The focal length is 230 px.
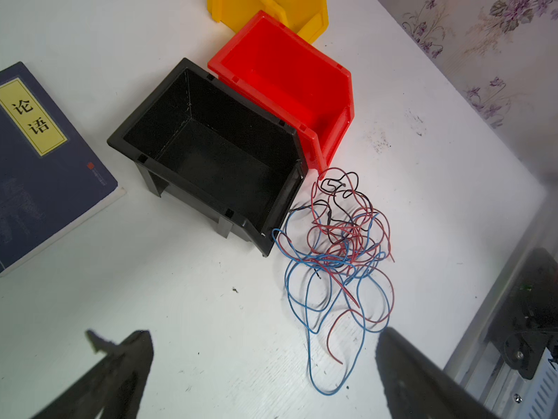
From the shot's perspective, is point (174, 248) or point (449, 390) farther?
point (174, 248)

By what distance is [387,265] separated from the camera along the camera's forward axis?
336mm

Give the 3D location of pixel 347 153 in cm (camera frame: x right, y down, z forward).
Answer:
(10.5, -8.2, 37.2)

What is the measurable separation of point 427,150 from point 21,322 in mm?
575

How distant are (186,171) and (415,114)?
1.366 ft

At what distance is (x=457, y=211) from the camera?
40.4 centimetres

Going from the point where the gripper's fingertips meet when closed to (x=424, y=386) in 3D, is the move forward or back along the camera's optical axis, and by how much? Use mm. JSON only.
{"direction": "back", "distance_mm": 25}

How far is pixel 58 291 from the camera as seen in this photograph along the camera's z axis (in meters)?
0.216

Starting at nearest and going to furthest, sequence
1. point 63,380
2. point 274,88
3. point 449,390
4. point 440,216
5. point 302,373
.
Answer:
point 449,390 < point 63,380 < point 302,373 < point 274,88 < point 440,216

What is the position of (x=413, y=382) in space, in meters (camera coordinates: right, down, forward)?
(0.041, 0.050, 0.076)

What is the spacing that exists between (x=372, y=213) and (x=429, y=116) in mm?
257

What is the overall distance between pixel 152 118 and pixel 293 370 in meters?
0.291

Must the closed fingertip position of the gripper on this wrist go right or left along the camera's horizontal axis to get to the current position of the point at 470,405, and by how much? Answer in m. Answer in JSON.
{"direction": "right", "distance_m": 0.053}

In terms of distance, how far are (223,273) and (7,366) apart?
0.198 metres

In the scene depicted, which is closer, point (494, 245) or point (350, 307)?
point (350, 307)

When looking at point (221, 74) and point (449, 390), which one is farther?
point (221, 74)

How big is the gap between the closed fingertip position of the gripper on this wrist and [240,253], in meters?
0.187

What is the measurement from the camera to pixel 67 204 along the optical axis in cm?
22.8

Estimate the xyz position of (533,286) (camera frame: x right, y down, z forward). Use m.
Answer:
(0.381, 0.108, 0.379)

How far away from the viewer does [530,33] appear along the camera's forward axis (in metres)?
0.469

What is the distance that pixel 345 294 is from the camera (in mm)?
304

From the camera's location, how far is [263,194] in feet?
1.002

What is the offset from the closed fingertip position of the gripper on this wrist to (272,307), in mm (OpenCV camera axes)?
(-2, 56, 177)

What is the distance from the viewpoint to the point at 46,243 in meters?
0.219

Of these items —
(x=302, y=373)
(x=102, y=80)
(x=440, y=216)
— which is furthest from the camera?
(x=440, y=216)

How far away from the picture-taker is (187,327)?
241 mm

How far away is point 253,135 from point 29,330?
0.283 meters
